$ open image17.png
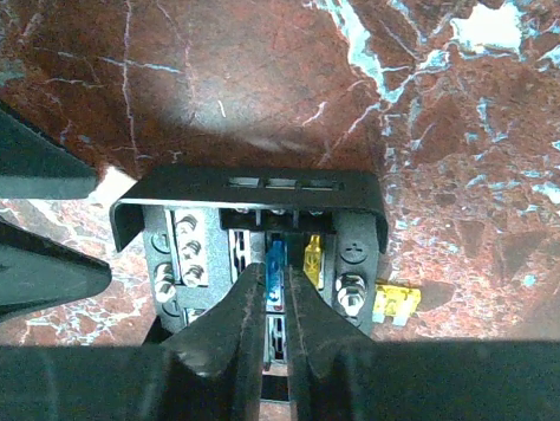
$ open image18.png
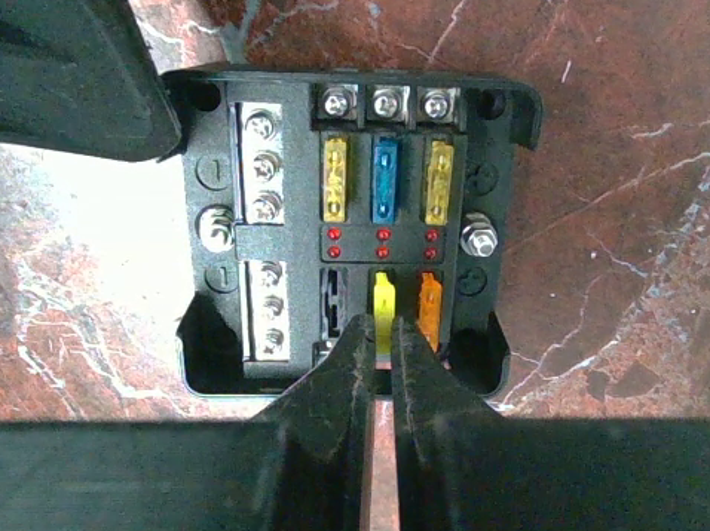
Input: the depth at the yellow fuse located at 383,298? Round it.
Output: approx. 0.15 m
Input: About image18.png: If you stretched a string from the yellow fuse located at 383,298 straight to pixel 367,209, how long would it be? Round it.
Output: approx. 0.02 m
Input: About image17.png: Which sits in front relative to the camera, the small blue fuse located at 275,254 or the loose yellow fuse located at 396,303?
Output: the small blue fuse
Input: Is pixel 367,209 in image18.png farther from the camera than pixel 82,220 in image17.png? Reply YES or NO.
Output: NO
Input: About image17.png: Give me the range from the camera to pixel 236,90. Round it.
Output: approx. 0.16 m
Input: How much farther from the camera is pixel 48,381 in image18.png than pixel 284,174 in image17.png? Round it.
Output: 0.04 m
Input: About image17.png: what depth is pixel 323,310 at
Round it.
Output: approx. 0.10 m
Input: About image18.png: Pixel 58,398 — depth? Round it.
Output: approx. 0.20 m
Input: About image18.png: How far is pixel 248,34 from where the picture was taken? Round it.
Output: approx. 0.15 m
